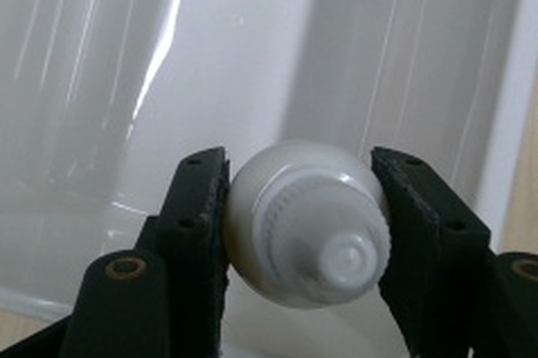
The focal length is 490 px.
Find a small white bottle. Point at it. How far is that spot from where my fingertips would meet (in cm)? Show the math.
Where the fingertips would meet: at (298, 188), depth ≈ 11.4 cm
Small white bottle: at (305, 224), depth ≈ 8.1 cm
Forward = object depth − fingertip depth = 8.1 − 11.4 = -3.3 cm
Right of the fingertips ≈ -0.2 cm
Down from the fingertips ≈ 0.4 cm
Straight-line distance = √(forward² + right² + down²) = √((-3.3)² + (-0.2)² + 0.4²) = 3.3 cm
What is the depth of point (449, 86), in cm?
23.9
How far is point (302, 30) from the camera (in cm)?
24.4
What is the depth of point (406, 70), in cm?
24.1
